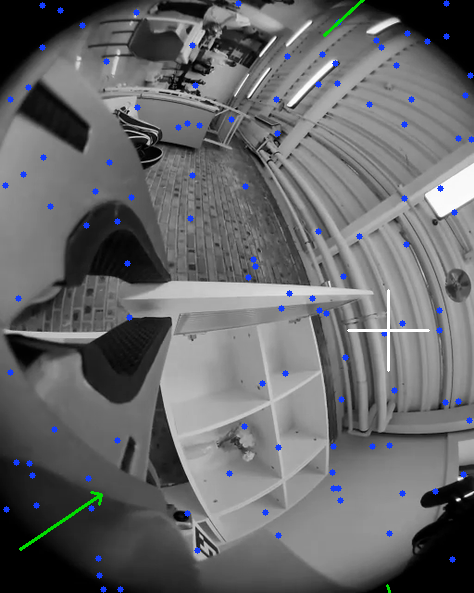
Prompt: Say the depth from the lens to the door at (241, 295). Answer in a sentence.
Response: By my estimate, the door at (241, 295) is 13.0 centimeters from the camera.

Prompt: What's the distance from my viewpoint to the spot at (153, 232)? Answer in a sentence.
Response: From where the picture was taken, the spot at (153, 232) is about 7.2 centimeters away.

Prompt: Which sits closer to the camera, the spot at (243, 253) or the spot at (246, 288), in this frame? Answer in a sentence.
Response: Looking at the spot at (243, 253) and the spot at (246, 288), what sits nearer the lens is the spot at (246, 288).

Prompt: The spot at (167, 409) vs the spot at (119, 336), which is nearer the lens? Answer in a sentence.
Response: The spot at (167, 409) and the spot at (119, 336) differ in depth, and the closer of them is the spot at (119, 336).

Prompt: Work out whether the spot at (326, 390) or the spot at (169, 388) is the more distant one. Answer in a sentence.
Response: Seen from the camera, of the spot at (326, 390) and the spot at (169, 388) the further one is the spot at (326, 390).

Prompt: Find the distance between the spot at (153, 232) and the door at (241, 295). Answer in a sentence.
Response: As the crow flies, the spot at (153, 232) to the door at (241, 295) is 8.7 centimeters.

